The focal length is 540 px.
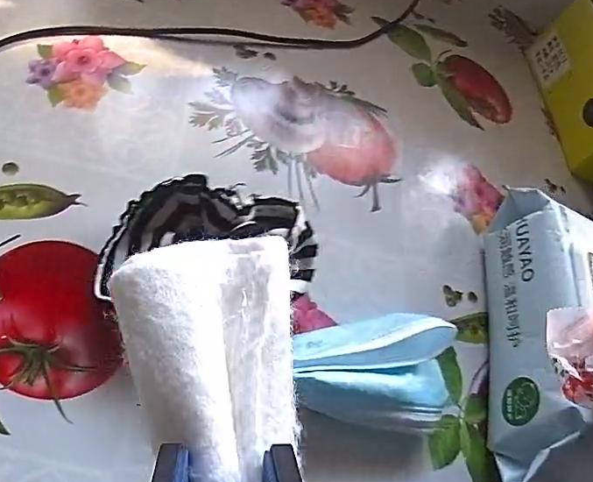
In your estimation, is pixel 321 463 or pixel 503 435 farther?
pixel 503 435

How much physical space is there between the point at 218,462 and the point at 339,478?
0.118m

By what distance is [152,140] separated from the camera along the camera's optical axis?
253mm

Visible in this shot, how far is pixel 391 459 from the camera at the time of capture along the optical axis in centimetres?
23.0

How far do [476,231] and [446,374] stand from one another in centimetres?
9.8

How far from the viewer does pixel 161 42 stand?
0.286 meters

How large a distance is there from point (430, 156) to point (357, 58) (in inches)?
3.27

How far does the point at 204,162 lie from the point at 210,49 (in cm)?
8.3

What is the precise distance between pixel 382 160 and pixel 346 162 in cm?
2.6

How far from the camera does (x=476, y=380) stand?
27.1cm

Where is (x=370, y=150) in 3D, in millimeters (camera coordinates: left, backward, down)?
(-44, -311, -53)

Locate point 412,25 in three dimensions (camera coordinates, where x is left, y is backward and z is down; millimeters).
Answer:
(-96, -404, -174)

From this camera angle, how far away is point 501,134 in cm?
38.5

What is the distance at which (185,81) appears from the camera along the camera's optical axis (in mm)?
279

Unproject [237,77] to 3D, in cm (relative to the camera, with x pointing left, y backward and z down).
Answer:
(3.1, -29.6, -9.4)

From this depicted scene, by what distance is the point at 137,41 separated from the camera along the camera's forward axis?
0.917ft

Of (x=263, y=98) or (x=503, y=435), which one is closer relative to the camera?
(x=503, y=435)

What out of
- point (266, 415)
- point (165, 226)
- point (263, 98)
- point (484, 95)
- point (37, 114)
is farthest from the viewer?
point (484, 95)

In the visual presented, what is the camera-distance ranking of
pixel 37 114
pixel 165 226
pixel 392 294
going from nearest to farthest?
pixel 165 226 → pixel 37 114 → pixel 392 294

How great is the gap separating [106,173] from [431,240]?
17.7cm

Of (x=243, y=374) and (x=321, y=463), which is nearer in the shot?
(x=243, y=374)

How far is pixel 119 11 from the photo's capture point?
285 mm

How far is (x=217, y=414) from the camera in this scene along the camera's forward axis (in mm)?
118
